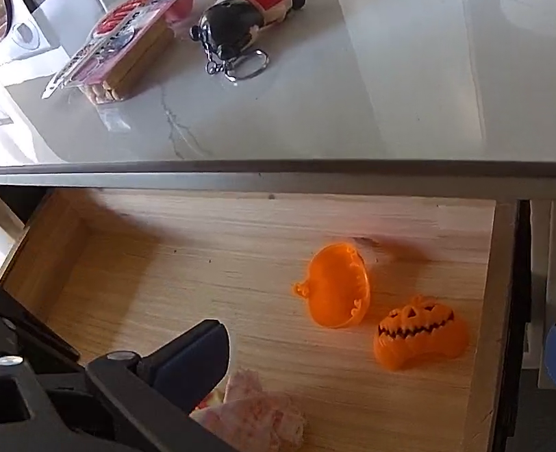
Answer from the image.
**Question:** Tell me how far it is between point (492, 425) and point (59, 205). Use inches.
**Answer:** Approximately 16.7 in.

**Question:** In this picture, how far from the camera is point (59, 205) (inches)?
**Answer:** Approximately 18.5 in.

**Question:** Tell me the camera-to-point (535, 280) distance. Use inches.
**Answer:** Approximately 9.5 in.

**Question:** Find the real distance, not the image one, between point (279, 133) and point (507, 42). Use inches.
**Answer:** Approximately 4.3 in.

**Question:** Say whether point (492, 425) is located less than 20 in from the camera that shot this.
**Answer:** Yes.

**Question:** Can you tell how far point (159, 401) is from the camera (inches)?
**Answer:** Approximately 3.1 in.

